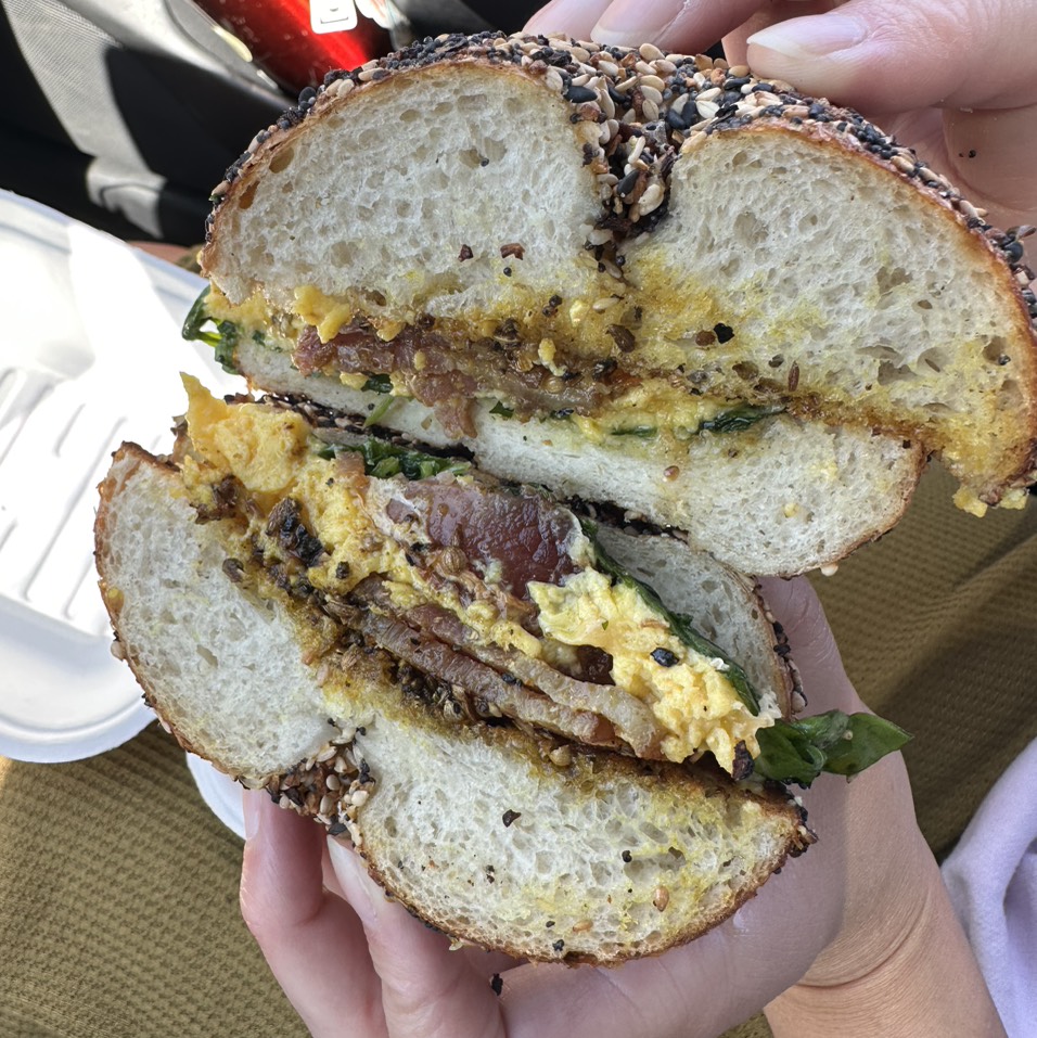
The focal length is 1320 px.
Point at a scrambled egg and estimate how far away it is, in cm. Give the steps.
Pixel: (373, 550)
Edges: (187, 415), (759, 728)
Size in pixels = √((759 − 187)² + (728 − 415)²) = 652 px
True size ≈ 8.9 cm
Distance = focal length × true size / size in pixels = 1320 × 8.9 / 652 = 18.0 cm
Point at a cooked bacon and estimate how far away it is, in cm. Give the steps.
Pixel: (459, 371)
Edges: (296, 345), (628, 387)
Size in pixels = √((628 − 296)² + (387 − 345)²) = 335 px
True size ≈ 4.7 cm
Distance = focal length × true size / size in pixels = 1320 × 4.7 / 335 = 18.5 cm
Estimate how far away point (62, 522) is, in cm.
26.9
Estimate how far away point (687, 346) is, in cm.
17.7
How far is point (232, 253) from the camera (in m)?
0.178
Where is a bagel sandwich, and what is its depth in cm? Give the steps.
Pixel: (465, 677)
Edges: (102, 498), (807, 845)
Size in pixels = √((807 − 102)² + (845 − 498)²) = 786 px
True size ≈ 10.9 cm
Distance = focal length × true size / size in pixels = 1320 × 10.9 / 786 = 18.3 cm
